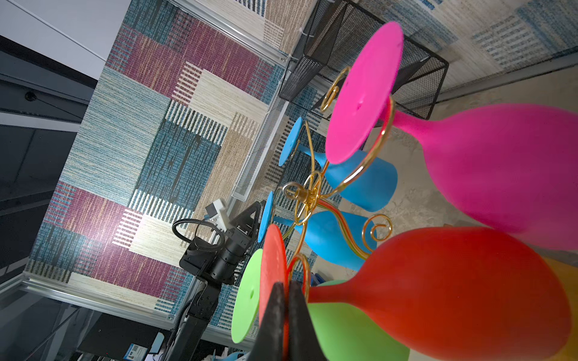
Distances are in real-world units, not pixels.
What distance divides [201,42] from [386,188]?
2.513 feet

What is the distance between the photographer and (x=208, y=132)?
0.756 meters

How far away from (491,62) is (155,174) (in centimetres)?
97.2

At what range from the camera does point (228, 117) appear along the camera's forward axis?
76.5 cm

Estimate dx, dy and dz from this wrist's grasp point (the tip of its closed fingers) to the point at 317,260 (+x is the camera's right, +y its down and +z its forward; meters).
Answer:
(0.125, 0.252, 0.711)

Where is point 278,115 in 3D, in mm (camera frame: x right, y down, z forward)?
(-29, -217, 753)

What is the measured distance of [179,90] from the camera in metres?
0.721

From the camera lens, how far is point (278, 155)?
816mm

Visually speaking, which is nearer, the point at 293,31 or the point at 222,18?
the point at 293,31

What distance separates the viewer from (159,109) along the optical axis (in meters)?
0.715

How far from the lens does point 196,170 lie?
0.763 meters

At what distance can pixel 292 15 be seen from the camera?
0.542m

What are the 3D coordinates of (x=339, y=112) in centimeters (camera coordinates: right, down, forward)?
(4.0, -4.6, 15.2)

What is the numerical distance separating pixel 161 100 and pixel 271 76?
1.317 ft

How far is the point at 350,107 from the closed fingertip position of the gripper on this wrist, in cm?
11.2

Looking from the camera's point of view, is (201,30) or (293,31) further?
(201,30)

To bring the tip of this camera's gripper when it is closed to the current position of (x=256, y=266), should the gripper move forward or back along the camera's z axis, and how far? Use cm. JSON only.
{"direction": "forward", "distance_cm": 11.8}

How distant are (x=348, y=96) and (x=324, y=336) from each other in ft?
0.689

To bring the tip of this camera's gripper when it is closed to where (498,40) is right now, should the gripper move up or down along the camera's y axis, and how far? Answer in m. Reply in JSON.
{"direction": "up", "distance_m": 0.287}

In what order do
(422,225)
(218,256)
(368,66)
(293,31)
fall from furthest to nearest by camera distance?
(293,31)
(218,256)
(422,225)
(368,66)

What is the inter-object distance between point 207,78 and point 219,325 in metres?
0.914

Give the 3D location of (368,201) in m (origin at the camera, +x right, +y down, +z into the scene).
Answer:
(0.128, 0.033, 0.314)

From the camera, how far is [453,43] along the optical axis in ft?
1.377

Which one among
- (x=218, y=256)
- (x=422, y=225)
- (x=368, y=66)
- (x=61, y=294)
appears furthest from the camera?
(x=61, y=294)

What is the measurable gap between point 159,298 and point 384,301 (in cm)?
94.1

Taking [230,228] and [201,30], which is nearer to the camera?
[230,228]

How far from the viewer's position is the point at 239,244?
47.1cm
